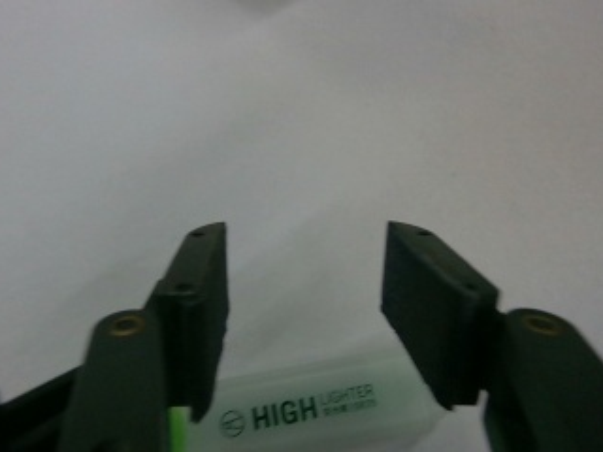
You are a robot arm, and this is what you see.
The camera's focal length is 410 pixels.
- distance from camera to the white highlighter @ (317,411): 137 millimeters
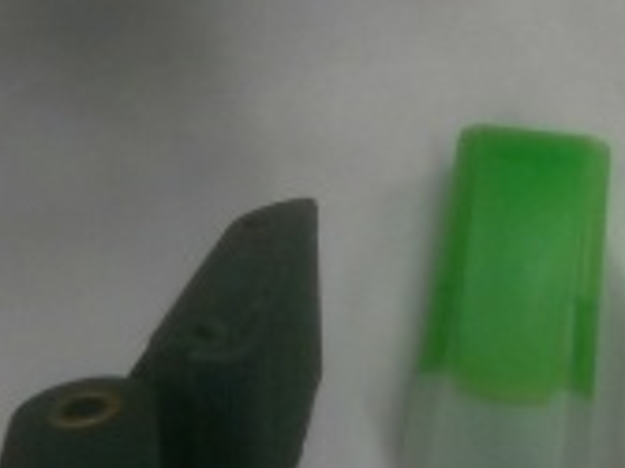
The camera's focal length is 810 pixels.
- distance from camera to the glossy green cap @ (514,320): 119 millimeters
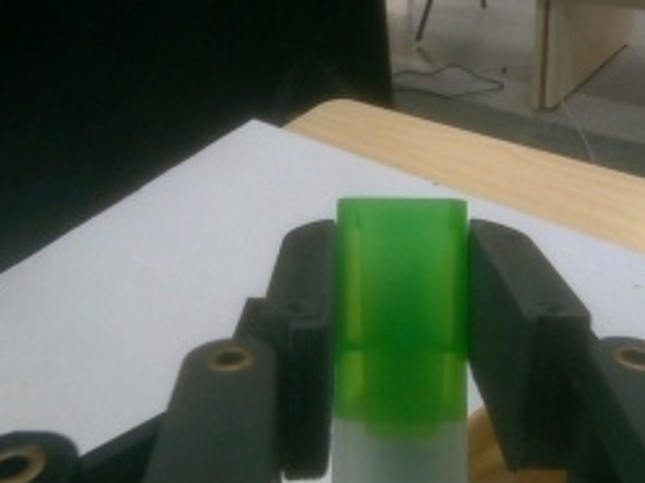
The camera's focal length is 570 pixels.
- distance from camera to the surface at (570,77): 1653 millimeters
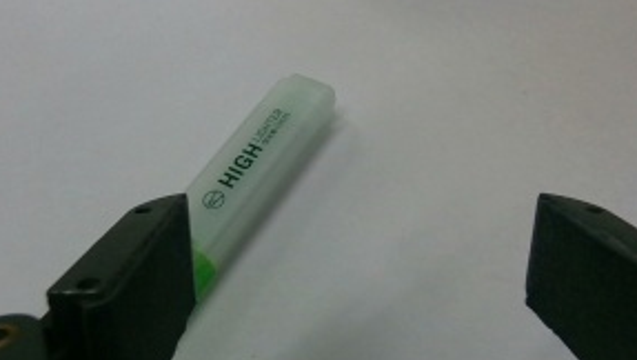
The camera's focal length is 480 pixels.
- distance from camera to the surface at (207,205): 162 millimeters
